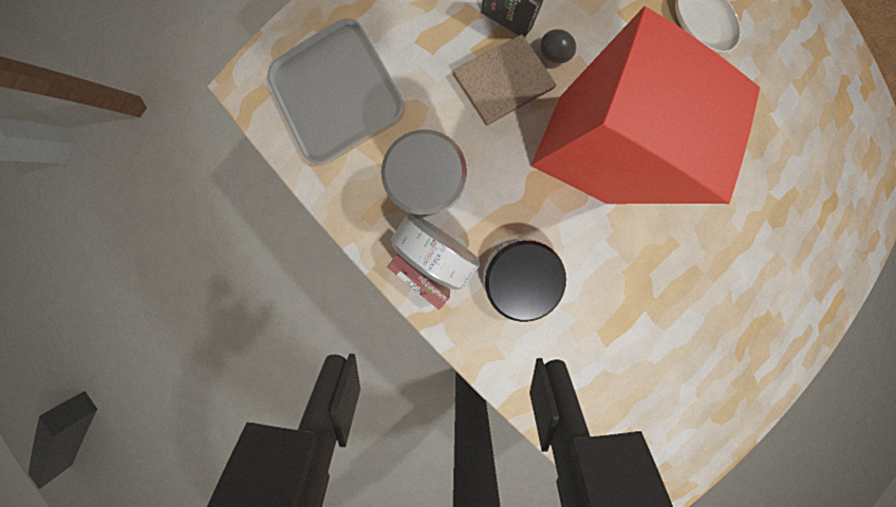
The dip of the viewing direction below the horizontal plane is 83°.
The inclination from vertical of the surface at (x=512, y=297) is 90°.
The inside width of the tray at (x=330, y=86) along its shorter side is 0.119 metres.
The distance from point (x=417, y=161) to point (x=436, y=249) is 0.081 metres.
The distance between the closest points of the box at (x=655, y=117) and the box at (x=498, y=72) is 0.011 metres.
